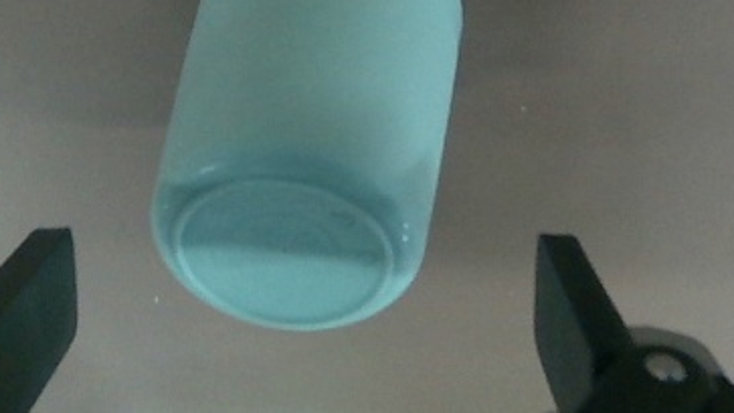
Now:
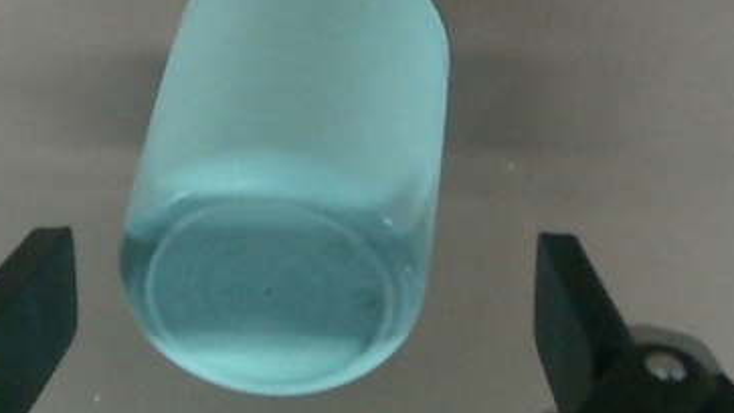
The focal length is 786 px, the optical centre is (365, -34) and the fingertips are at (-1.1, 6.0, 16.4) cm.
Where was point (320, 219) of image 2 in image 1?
[328, 197]
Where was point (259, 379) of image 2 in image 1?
[279, 317]
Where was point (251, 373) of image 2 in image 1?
[272, 312]
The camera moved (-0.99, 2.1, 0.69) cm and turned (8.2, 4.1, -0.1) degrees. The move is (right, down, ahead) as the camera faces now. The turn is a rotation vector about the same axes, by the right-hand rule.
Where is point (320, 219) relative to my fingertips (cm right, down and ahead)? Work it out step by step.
Match in image 1: (328, 197)
Lens distortion: small
Without the rotation = (328, 197) rotated by (-8.2, -4.1, 0.1) degrees = (267, 327)
Disparity in y = 327 − 219 = 108 px
Pixels from centre = 327 − (-34) = 361 px
Depth = (focal length × move down − pixels from centre × move ahead) / disparity = (786 × 2.1 − 361 × 0.69) / 108 = (1650.6 − 249.09) / 108 = 1401.51 / 108 = 13.0 cm
Right of the camera = (x − centre x) × depth / focal length = (320 − 365) × 13.0 / 786 = -0.7 cm
Down from the camera = (y − centre y) × depth / focal length = (219 − (-34)) × 13.0 / 786 = 4.2 cm
Offset = (right, down, depth) − fingertips = (-0.7, 4.2, 13.0) − (-1.1, 6.0, 16.4) = (0.4, -1.8, -3.4) cm
Would the fingertips close on that exact spot? no
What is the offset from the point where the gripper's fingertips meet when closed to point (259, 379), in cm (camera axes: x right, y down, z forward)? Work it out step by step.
Match in image 1: (279, 317)
Lens distortion: small
Without the rotation = (279, 317) rotated by (-8.2, -4.1, 0.1) degrees = (211, 467)
Disparity in y = 467 − 379 = 88 px
Pixels from centre = 467 − (-34) = 501 px
Depth = (focal length × move down − pixels from centre × move ahead) / disparity = (786 × 2.1 − 501 × 0.69) / 88 = (1650.6 − 345.69) / 88 = 1304.91 / 88 = 14.8 cm
Right of the camera = (x − centre x) × depth / focal length = (259 − 365) × 14.8 / 786 = -2.0 cm
Down from the camera = (y − centre y) × depth / focal length = (379 − (-34)) × 14.8 / 786 = 7.8 cm
Offset = (right, down, depth) − fingertips = (-2.0, 7.8, 14.8) − (-1.1, 6.0, 16.4) = (-0.9, 1.8, -1.6) cm
Would the fingertips close on that exact spot? maybe
